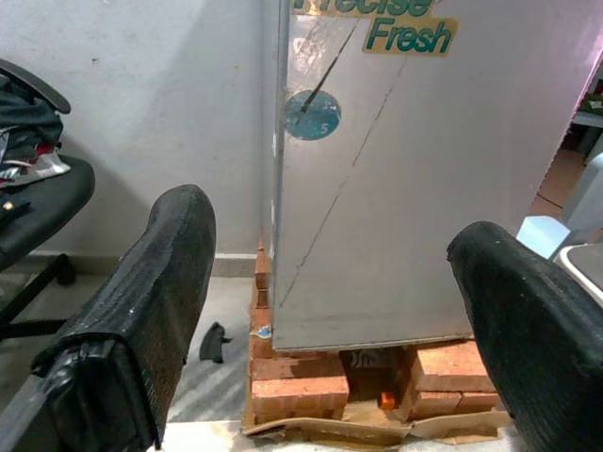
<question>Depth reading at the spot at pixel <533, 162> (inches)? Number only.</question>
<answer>23.2</answer>
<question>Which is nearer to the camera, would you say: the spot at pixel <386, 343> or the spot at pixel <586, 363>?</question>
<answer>spot at pixel <586, 363></answer>
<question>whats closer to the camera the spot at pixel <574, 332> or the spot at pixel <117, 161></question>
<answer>spot at pixel <574, 332></answer>
